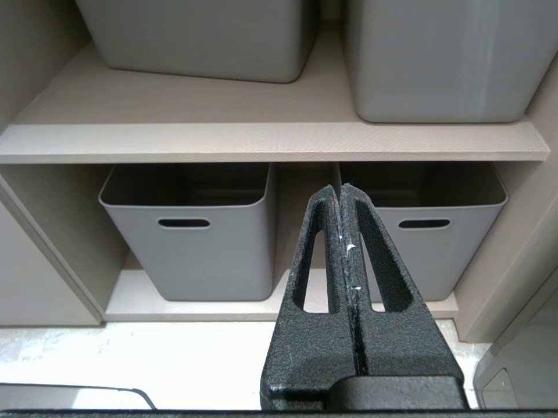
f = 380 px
Check whether the distance from the camera to pixel <445, 277> is below 40 cm. Answer yes or no. no
Which is nearer to the camera, would you say: pixel <397, 24> or pixel <61, 20>? pixel <397, 24>
At what distance from the camera does pixel <66, 306> appear? A rough figure will do. 73 cm
